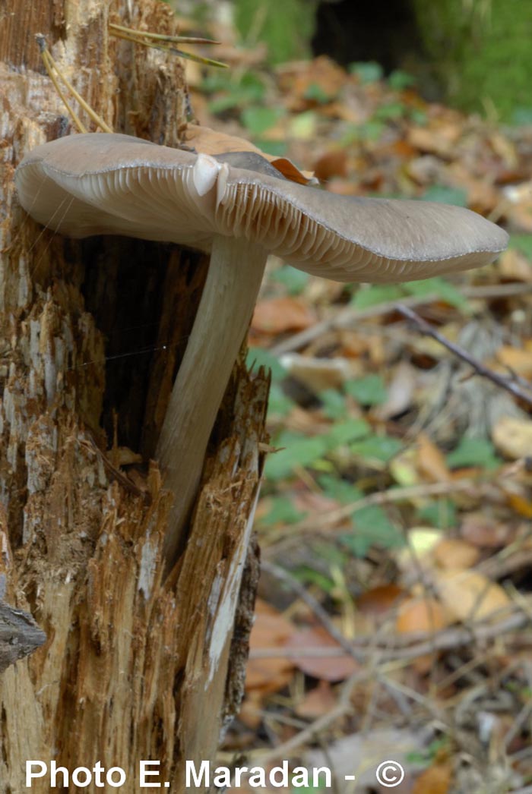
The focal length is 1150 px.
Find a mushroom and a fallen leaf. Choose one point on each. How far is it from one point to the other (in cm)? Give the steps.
Mushroom: pixel (238, 253), depth ≈ 24.9 cm
Fallen leaf: pixel (238, 144), depth ≈ 26.6 cm
Gap across the image ≈ 2.7 cm
Depth gap = 26.6 - 24.9 = 1.7 cm
Straight-line distance = sqrt(gap across the image^2 + depth gap^2) = sqrt(2.7^2 + 1.7^2) = 3.2 cm
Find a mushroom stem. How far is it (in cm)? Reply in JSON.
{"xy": [206, 374], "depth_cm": 25.7}
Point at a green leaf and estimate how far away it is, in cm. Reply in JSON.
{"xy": [310, 448], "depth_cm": 43.6}
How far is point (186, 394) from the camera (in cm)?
26.0
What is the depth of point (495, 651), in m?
0.411
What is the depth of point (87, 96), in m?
0.260
